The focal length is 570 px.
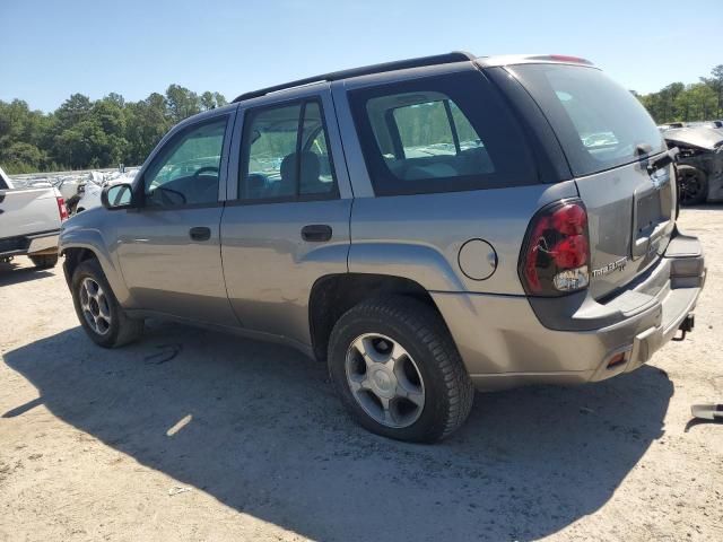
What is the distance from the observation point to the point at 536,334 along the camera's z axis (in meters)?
2.47

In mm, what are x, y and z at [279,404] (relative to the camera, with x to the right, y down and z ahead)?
(-537, 877, 3707)

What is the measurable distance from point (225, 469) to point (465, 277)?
1.64 meters

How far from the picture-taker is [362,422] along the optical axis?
10.6ft

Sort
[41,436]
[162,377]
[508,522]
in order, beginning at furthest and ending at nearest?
1. [162,377]
2. [41,436]
3. [508,522]

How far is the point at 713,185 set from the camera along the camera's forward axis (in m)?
9.61

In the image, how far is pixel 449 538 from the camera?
92.3 inches

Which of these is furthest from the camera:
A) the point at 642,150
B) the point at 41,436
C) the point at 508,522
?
the point at 41,436

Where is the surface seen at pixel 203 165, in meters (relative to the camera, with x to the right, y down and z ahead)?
(-1.07, -0.72, 3.86)

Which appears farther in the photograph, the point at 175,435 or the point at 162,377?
the point at 162,377

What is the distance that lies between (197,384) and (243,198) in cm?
150

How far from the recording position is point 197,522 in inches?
103

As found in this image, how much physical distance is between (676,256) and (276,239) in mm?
2288

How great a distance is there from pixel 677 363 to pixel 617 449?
1244 mm

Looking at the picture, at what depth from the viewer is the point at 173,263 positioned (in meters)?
4.01

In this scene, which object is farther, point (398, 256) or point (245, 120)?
point (245, 120)

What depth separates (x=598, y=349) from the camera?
2428 millimetres

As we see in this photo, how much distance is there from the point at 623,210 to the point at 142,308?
3.57 metres

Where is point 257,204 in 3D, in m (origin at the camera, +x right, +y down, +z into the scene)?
(-0.64, -0.41, 3.47)

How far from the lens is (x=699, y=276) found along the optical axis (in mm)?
3211

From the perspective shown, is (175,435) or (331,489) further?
(175,435)

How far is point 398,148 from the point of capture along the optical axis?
299 centimetres

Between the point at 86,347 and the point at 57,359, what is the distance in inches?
11.7
